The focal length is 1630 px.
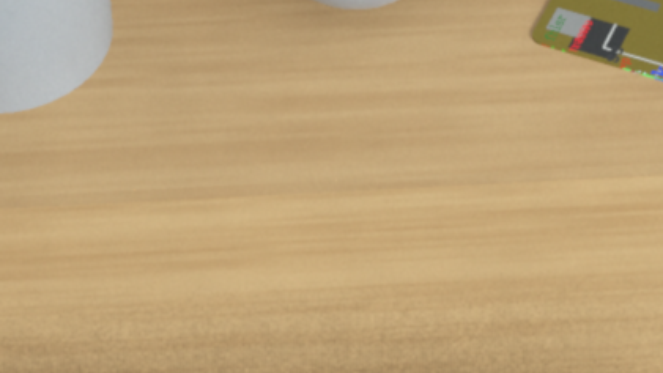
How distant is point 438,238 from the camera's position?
43.5 cm

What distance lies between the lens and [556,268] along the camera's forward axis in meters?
0.446

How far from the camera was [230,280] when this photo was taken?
449mm

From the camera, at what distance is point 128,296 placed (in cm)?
45.4

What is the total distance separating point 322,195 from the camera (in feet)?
1.381
